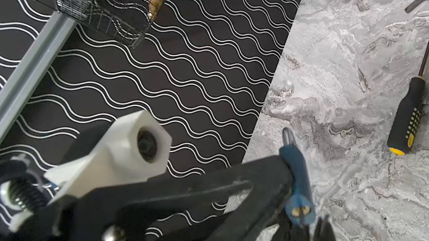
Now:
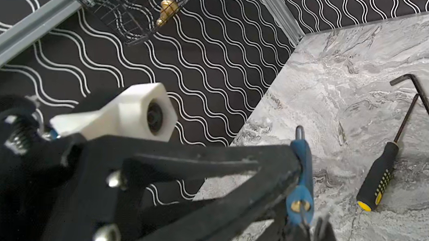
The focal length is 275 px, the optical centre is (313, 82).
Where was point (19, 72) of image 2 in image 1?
[45, 101]
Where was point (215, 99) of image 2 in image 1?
[234, 75]
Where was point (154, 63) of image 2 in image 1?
[165, 56]
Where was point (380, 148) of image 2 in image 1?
[406, 86]
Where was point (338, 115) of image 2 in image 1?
[356, 60]
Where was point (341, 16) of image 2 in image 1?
out of view
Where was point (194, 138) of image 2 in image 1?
[224, 117]
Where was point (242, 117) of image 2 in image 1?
[265, 84]
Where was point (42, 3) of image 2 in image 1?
[40, 29]
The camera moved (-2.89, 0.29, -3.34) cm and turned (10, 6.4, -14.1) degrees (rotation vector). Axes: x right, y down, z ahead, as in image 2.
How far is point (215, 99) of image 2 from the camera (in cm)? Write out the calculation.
In image 1: (234, 75)
Lens distortion: small
Corrected for the turn = (234, 75) rotated by (-10, -6.4, 14.1) degrees = (198, 100)
Shift in x = 198 - 215 = -17 px
Pixels from centre = 198 - 313 = -115 px
Depth = (focal length · move right - pixels from centre · move ahead) / shift = (275 · (-2.89) - (-115) · (-3.34)) / (-17) = (-794.75 - 384.1) / (-17) = -1178.85 / (-17) = 69.3 cm
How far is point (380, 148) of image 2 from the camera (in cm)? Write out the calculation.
In image 1: (406, 86)
Lens distortion: small
Corrected for the turn = (406, 86) rotated by (-10, -6.4, 14.1) degrees = (365, 152)
Shift in x = 365 - 380 = -15 px
Pixels from centre = 365 - 313 = 52 px
Depth = (focal length · move right - pixels from centre · move ahead) / shift = (275 · (-2.89) - 52 · (-3.34)) / (-15) = (-794.75 - (-173.68)) / (-15) = -621.07 / (-15) = 41.4 cm
